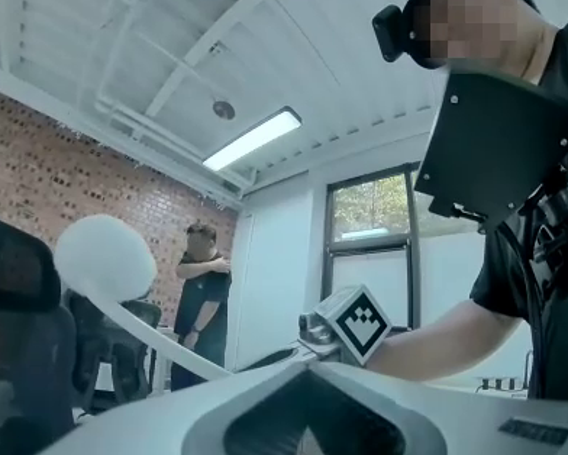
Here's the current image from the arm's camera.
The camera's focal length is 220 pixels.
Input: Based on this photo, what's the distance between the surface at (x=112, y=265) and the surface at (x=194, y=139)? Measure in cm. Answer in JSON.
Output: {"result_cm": 441.2}
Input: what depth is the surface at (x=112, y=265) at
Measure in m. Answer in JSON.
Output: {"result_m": 0.198}
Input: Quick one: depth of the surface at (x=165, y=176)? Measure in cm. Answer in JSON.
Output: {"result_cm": 424.6}
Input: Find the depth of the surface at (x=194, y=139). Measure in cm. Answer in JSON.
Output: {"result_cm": 398.0}
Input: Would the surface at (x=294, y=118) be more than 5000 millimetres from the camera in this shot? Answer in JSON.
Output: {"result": false}
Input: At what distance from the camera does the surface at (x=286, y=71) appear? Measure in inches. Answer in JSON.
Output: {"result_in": 105.2}
